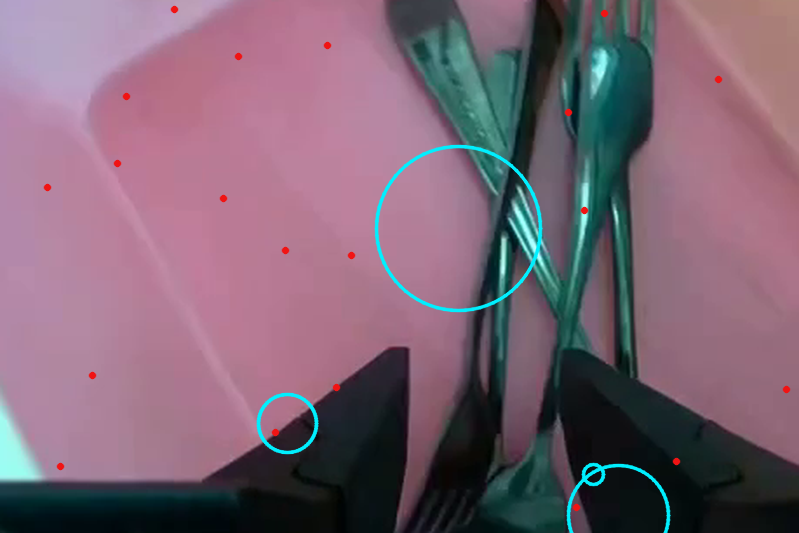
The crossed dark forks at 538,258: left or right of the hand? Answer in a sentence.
To reach the crossed dark forks at 538,258, the hand has to go right.

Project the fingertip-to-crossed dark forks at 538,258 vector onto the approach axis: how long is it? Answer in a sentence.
Measured along the approach axis, the fingertips are short of the crossed dark forks at 538,258 by 4.3 cm.

